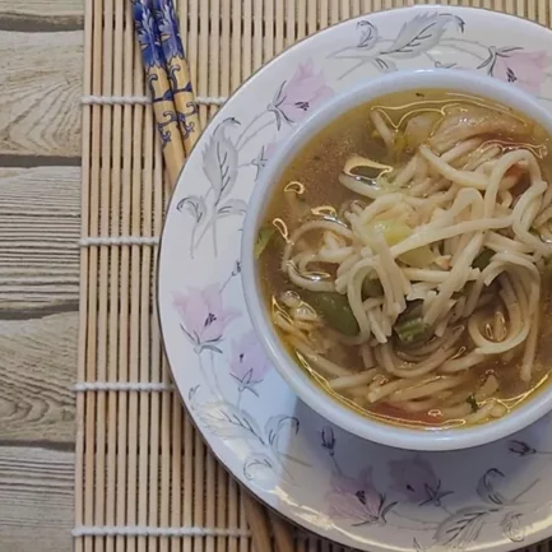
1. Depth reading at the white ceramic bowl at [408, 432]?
438 millimetres
